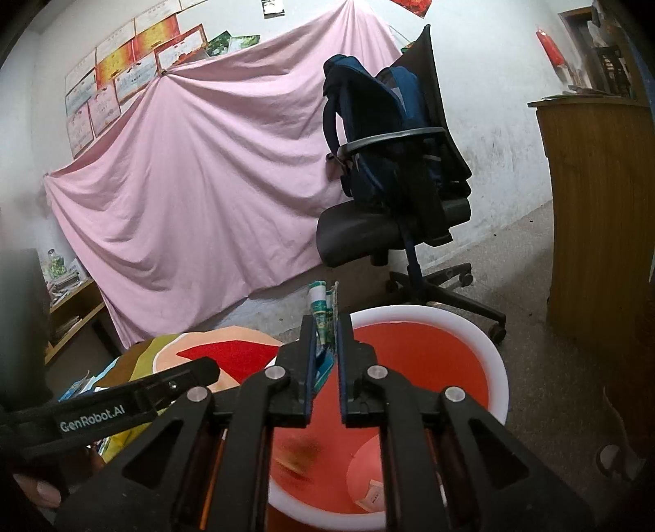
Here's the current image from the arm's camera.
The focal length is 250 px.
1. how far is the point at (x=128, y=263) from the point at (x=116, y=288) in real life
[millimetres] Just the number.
158
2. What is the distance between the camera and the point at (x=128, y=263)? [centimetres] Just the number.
90.6
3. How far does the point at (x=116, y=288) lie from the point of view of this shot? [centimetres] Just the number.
90.6
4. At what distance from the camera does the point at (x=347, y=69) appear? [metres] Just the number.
0.458
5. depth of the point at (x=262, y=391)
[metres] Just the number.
0.068
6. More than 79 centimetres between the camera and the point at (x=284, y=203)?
Yes.
